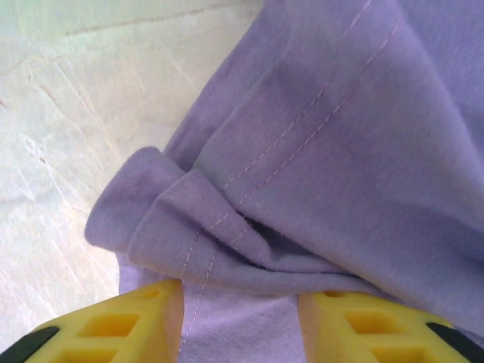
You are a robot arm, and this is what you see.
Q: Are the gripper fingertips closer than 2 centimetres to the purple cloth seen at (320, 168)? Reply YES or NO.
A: NO
